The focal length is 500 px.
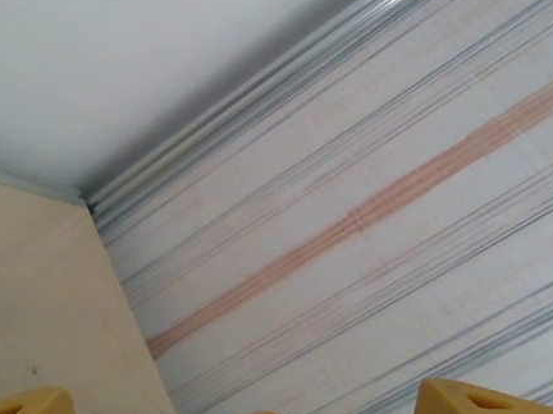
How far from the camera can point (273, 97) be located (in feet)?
2.552

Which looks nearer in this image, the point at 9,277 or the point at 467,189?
the point at 9,277

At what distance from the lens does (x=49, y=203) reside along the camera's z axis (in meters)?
0.677

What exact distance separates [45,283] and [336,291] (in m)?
0.378

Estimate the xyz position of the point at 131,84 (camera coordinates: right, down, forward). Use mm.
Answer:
(-212, -178, 719)

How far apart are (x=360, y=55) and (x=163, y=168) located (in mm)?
350

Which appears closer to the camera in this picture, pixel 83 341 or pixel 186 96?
pixel 83 341

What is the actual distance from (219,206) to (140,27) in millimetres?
281

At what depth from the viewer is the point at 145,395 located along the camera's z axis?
0.616 meters

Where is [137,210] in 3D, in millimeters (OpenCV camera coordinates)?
(-232, 5, 816)

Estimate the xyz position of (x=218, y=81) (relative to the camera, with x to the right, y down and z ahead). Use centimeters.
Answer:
(-9.5, -20.3, 80.8)

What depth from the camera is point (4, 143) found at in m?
0.676

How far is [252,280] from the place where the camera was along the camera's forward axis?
2.408 ft

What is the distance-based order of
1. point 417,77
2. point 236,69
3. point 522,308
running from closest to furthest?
point 522,308, point 417,77, point 236,69

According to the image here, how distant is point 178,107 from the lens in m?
0.818

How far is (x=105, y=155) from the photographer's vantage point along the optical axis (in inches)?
32.41

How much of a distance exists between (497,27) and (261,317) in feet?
1.681

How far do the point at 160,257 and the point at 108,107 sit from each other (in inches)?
9.63

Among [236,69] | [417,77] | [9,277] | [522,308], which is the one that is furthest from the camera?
[236,69]

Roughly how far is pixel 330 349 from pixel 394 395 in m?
0.099

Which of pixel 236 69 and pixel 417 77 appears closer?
pixel 417 77

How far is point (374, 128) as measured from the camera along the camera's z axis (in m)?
0.723

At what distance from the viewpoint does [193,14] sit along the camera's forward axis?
0.673 metres
